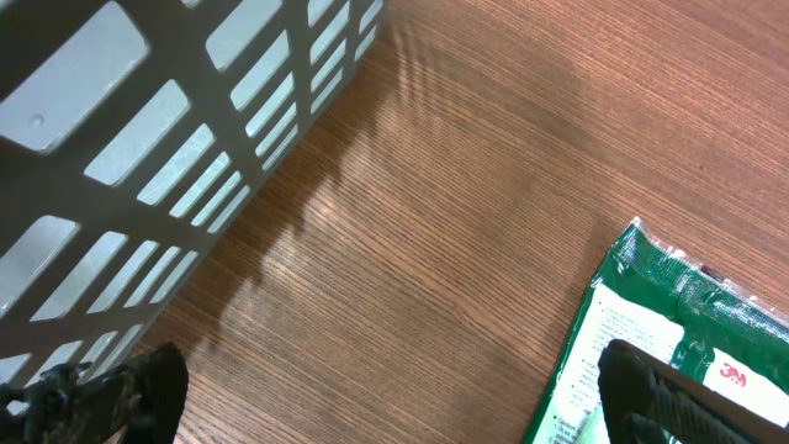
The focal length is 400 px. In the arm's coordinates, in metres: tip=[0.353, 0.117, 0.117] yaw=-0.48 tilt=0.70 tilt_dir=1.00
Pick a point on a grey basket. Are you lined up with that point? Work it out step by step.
Grey basket: at (136, 189)
Spot straight below the gripper: (373, 340)
Gap right in the image ≈ -0.065 m
Gap up in the image ≈ 0.042 m
Image right, in the arm's axes = (cos(yaw), sin(yaw)) = (cos(-0.48), sin(-0.48)) = (0.887, -0.462)
Image up, in the arm's axes = (-sin(yaw), cos(yaw)) = (0.462, 0.887)
Move = gap right × image right + gap up × image up = -0.065 × (0.887, -0.462) + 0.042 × (0.462, 0.887) = (-0.038, 0.067) m
Goal = tip + move = (0.353, 0.117) + (-0.038, 0.067) = (0.315, 0.184) m
Length of the move = √((-0.038)² + 0.067²) = 0.077 m
Lined up (within 0.02 m)? 0.077 ≥ 0.02, so no
